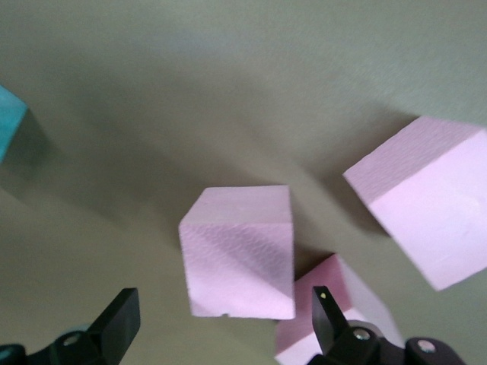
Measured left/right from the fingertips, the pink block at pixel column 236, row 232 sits 0.006 m right.
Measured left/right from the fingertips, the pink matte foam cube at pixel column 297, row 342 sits 0.041 m right.
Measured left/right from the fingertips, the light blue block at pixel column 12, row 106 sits 0.153 m left.
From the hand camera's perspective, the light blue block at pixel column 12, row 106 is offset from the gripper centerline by 0.109 m up.
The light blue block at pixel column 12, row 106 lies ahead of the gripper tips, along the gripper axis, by 0.057 m.
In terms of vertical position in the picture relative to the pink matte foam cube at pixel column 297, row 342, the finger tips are further up.
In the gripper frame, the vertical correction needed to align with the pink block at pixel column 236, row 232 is 0.036 m up.
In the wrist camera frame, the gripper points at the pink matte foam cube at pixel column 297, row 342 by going down.
